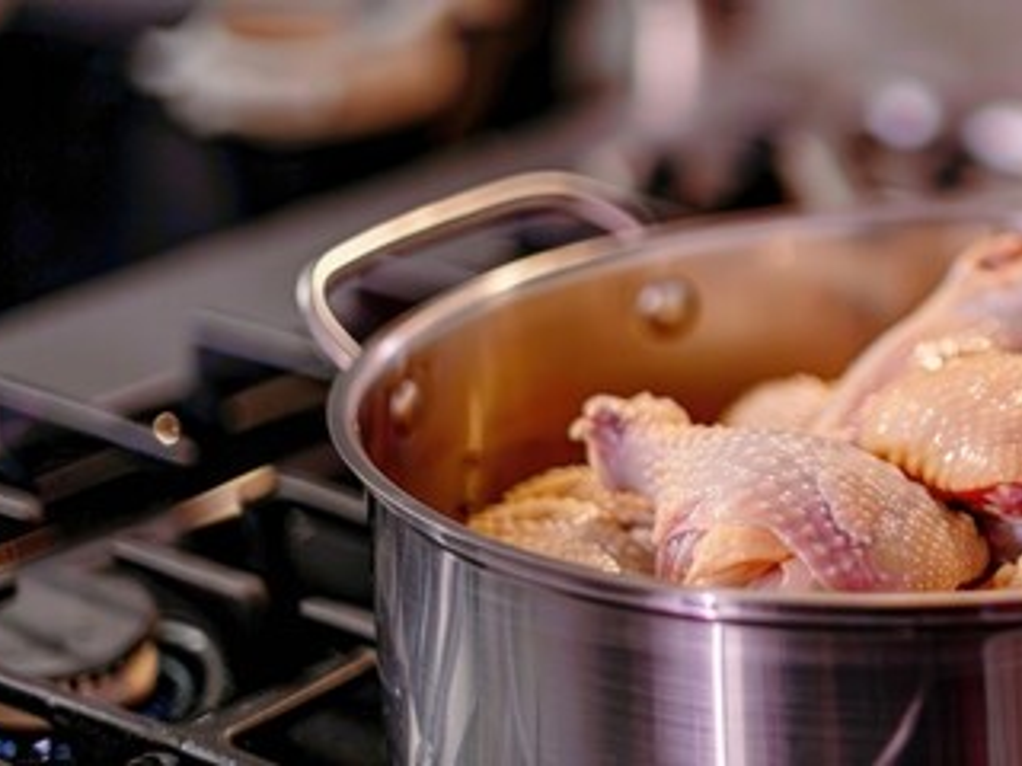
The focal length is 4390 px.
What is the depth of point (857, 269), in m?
1.167
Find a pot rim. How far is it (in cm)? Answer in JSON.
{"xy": [921, 604], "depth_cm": 88.4}
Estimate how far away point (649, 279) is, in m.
1.135
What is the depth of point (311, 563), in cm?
115.4
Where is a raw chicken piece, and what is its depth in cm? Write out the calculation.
Position in the image: (774, 505)
Endpoints: (573, 435), (982, 566)
Size in pixels = √((982 − 573)² + (566 − 435)²) = 429 px
Actual size ≈ 9.6 cm
Depth = focal length × actual size / size in pixels = 4390 × 9.6 / 429 = 98.2 cm
